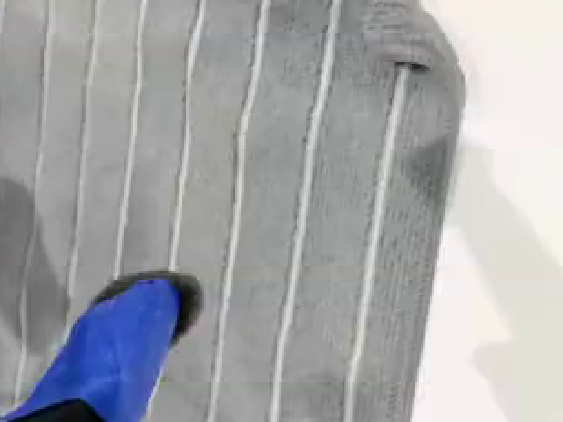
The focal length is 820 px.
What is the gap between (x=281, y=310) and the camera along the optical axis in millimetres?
237

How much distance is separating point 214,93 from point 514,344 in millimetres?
111

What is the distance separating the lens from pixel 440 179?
0.209 metres

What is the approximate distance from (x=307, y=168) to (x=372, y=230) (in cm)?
2.6

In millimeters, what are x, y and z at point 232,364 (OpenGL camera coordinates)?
(-15, -47, -249)

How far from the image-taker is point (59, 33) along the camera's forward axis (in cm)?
29.0

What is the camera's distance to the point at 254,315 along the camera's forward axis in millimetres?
243

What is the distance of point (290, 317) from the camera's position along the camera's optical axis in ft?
0.773

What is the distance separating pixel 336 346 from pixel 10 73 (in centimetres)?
16.8

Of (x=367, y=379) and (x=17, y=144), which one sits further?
(x=17, y=144)

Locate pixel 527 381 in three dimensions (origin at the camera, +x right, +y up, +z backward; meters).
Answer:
(0.058, -0.041, -0.201)

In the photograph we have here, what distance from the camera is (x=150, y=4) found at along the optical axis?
264mm

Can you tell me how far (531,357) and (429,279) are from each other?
0.030 m

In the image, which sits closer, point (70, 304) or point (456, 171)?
point (456, 171)

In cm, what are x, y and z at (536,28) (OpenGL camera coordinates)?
(5.9, 4.2, -19.4)

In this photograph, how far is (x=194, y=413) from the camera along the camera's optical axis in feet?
0.850

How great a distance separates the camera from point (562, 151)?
19.3cm

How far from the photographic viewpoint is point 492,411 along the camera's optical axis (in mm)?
206

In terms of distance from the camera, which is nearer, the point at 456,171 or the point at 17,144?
the point at 456,171

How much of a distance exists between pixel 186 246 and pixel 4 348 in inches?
4.18

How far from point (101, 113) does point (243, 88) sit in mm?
63
